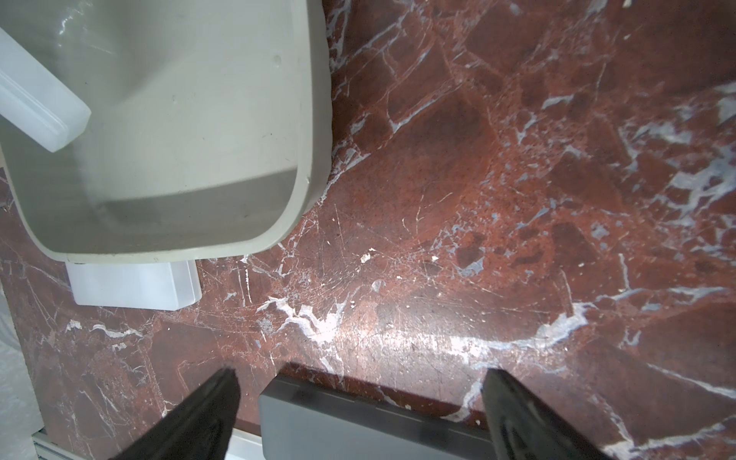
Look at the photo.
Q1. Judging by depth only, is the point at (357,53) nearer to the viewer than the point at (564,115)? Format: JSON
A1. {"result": false}

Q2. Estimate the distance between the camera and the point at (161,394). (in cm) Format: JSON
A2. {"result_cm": 33.5}

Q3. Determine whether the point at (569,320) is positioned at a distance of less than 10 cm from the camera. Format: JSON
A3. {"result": false}

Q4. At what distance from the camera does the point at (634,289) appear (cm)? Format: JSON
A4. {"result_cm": 14.7}

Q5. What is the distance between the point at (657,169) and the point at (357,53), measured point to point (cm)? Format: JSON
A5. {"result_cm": 18.6}

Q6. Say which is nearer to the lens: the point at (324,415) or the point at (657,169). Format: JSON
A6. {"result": "point at (657,169)"}

